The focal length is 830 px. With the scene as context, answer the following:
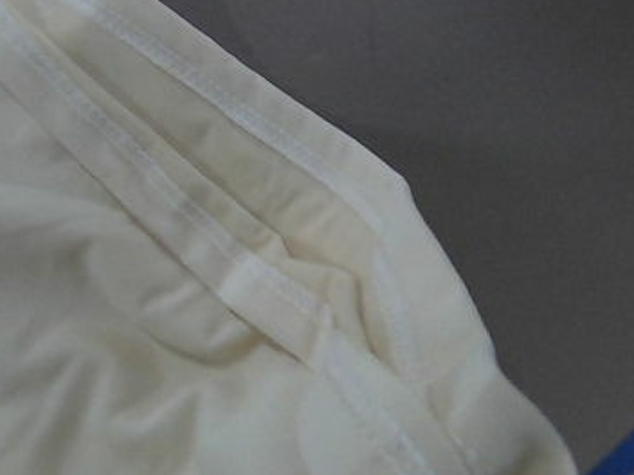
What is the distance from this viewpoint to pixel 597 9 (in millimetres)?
279

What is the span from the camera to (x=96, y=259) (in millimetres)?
302

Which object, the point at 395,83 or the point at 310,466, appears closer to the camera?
the point at 310,466

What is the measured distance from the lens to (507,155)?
0.285m

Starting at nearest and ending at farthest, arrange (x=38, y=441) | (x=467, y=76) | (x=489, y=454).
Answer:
(x=489, y=454) → (x=467, y=76) → (x=38, y=441)

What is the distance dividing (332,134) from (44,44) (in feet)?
0.373

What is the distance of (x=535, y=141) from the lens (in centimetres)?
28.3

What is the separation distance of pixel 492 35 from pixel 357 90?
50 mm

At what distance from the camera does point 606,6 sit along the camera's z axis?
0.913 ft

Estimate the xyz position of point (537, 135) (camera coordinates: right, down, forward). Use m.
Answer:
(0.076, -0.035, 0.283)

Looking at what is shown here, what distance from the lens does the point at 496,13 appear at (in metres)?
0.284

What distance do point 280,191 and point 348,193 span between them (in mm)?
25

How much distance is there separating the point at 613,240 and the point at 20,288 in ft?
0.692

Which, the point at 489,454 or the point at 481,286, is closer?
the point at 489,454

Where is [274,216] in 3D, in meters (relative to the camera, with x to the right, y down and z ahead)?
(-0.015, -0.007, 0.293)

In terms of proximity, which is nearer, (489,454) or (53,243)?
(489,454)

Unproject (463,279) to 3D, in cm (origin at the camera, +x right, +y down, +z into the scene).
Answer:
(5.1, 1.5, 28.9)

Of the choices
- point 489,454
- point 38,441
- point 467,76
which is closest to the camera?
point 489,454

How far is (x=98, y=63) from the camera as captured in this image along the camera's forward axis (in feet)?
0.995

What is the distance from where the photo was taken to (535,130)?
283 millimetres

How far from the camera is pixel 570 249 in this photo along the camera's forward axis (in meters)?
0.283

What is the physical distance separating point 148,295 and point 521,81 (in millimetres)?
151

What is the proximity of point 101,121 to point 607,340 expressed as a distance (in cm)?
19.3
